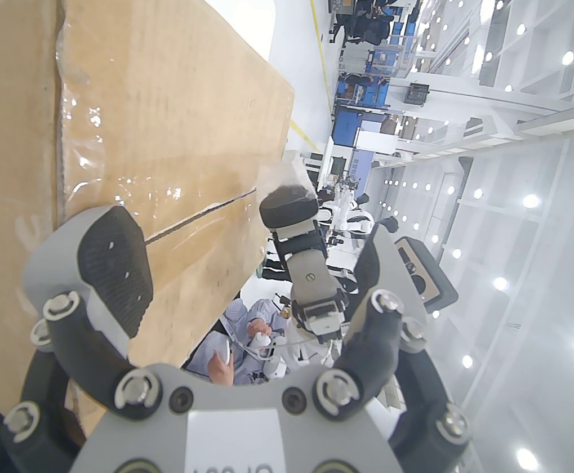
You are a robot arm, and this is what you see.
Input: Please determine whether the box @ (127, 87) is closer to the camera than the surface at (501, 321).
Output: yes
Input: For this image, determine the depth of the surface at (341, 112). Report lengths in feet. No need to be exact. Digits only.
Output: 26
Input: Which of the surface at (473, 388) and the surface at (67, 15) is at the greater distance from the camera?
Output: surface at (473, 388)
Input: Which is farther out, the surface at (219, 297) or the surface at (17, 278)?
Output: surface at (219, 297)
Input: How far does the camera sit from the surface at (497, 287)? Report lengths in feet. No need to be exact. Digits only.
Output: 19
